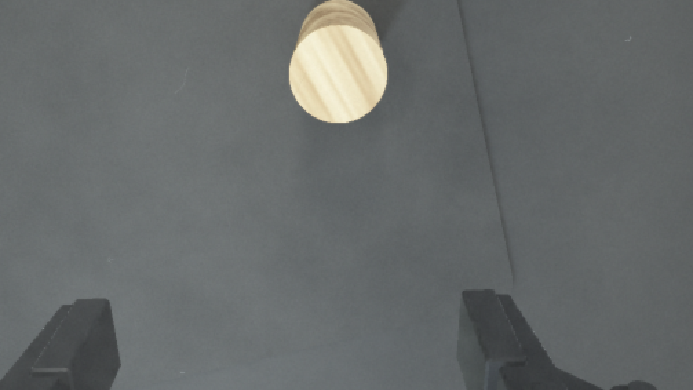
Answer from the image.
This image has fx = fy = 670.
Euclidean the cylinder seen at (338,62)–the spot at pixel (251,148)	9 cm
deeper object, the cylinder seen at (338,62) vs the spot at pixel (251,148)	the spot at pixel (251,148)
line length the spot at pixel (46,168) to the spot at pixel (531,233)	22 cm
